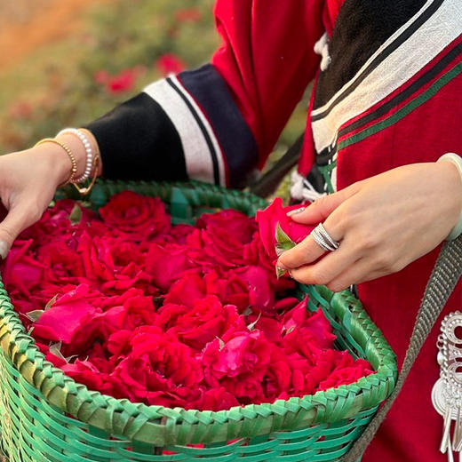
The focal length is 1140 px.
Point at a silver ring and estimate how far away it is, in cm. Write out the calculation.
Position in the image: (324, 239)
Endpoints: (314, 229), (335, 250)
Apparent size = √((335 - 314)² + (250 - 229)²) = 30 px
True size ≈ 2.0 cm
Distance = focal length × true size / apparent size = 1140 × 2.0 / 30 = 76.0 cm
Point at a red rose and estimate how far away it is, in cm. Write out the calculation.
Position in the image: (160, 369)
Endpoints: (131, 344), (196, 398)
Apparent size = √((196 - 131)² + (398 - 344)²) = 85 px
True size ≈ 5.8 cm
Distance = focal length × true size / apparent size = 1140 × 5.8 / 85 = 77.8 cm
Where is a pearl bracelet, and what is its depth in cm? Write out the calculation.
Position in the image: (87, 150)
Endpoints: (75, 128), (89, 177)
Apparent size = √((89 - 75)² + (177 - 128)²) = 51 px
True size ≈ 4.4 cm
Distance = focal length × true size / apparent size = 1140 × 4.4 / 51 = 98.4 cm
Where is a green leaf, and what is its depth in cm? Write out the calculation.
Position in the image: (282, 241)
Endpoints: (278, 222), (284, 250)
Apparent size = √((284 - 278)² + (250 - 222)²) = 29 px
True size ≈ 2.1 cm
Distance = focal length × true size / apparent size = 1140 × 2.1 / 29 = 82.6 cm
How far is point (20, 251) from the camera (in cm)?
88.0
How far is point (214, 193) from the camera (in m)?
1.054
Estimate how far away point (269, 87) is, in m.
1.051
